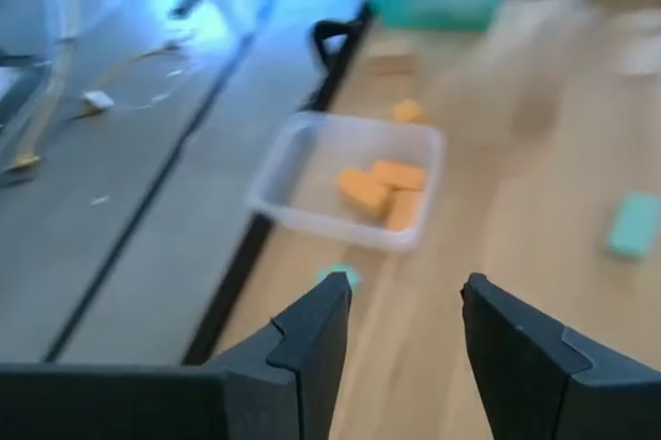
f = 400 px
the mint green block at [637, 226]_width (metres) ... 0.040
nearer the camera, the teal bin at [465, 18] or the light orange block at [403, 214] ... light orange block
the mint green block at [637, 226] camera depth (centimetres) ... 36.4
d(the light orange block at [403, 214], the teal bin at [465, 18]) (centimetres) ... 33.4
